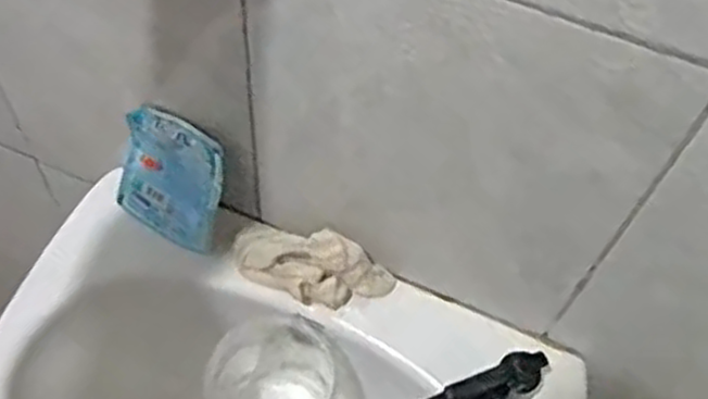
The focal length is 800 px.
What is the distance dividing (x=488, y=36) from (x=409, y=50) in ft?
0.162

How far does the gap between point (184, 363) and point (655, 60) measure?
540 mm

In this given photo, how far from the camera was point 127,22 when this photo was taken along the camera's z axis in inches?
21.47

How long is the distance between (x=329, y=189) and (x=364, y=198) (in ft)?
0.089

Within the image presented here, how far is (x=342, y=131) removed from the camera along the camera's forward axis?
0.518 meters

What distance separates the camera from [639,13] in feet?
1.138

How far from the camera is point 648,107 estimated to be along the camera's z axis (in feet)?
1.284

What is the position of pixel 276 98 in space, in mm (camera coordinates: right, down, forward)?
(-50, -65, 509)

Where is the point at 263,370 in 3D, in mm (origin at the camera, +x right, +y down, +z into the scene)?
(-83, 152, 725)

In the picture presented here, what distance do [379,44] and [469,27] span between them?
0.058 metres

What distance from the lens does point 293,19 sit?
0.446 meters

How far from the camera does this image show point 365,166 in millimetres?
543

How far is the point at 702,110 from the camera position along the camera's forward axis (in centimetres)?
38.2

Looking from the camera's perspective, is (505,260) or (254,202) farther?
(254,202)

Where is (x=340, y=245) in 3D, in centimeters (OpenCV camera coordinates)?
(-1.1, 3.3, 59.9)

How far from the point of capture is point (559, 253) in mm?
532

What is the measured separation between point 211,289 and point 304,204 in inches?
4.29

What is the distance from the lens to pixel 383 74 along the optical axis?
18.09 inches

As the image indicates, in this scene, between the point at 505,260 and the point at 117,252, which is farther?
the point at 117,252

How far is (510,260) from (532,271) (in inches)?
0.65
